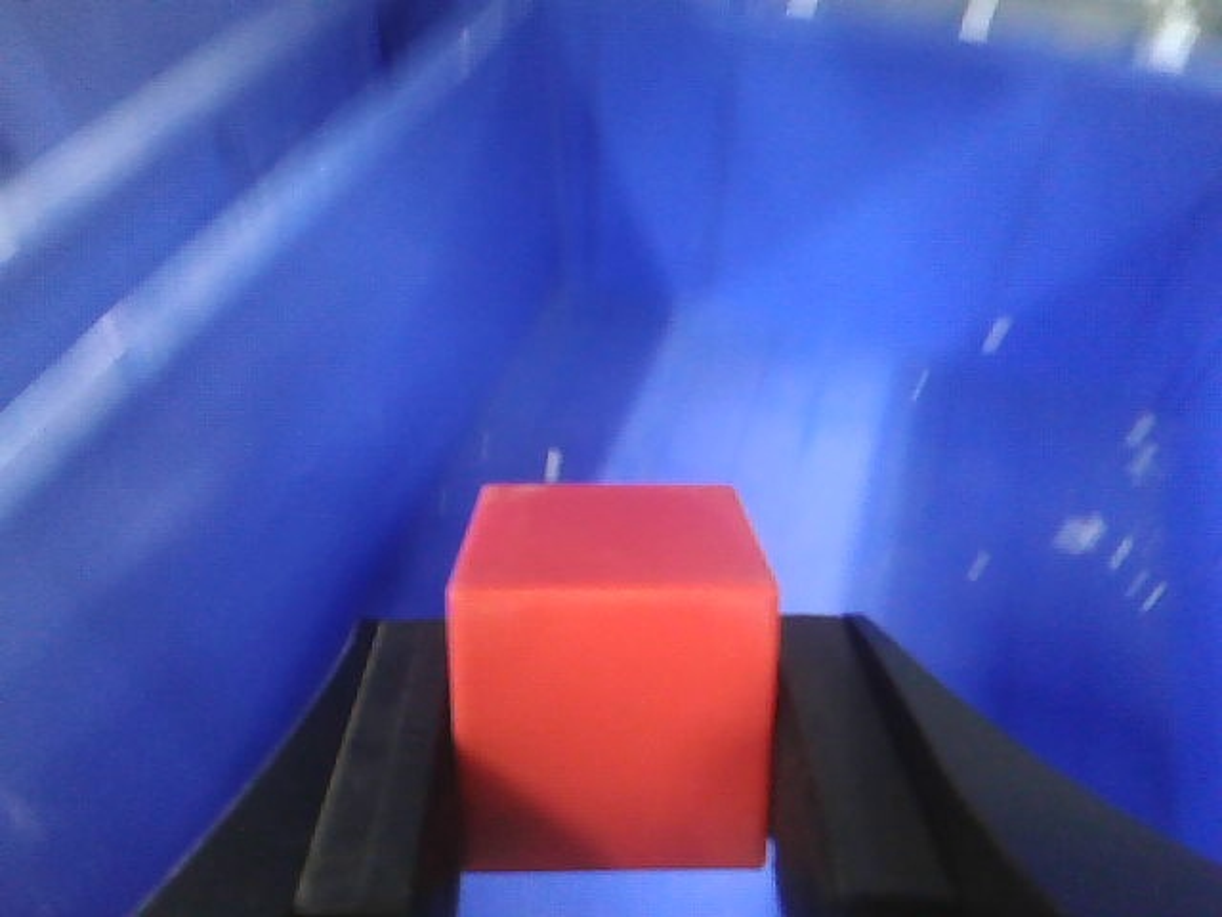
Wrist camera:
Would the red block at column 617, row 625 be narrow enough to fit between fingers spread 3 inches apart?
yes
If the gripper picked up the red block at column 617, row 625, would it bring it closer to the camera or farther from the camera to place it at the blue bin at column 350, row 262?
farther
In the picture, is the blue bin at column 350, row 262 further left or further right than the red block at column 617, row 625?
left
To land on the red block at column 617, row 625, should the blue bin at column 350, row 262 move up or down on screen?
down
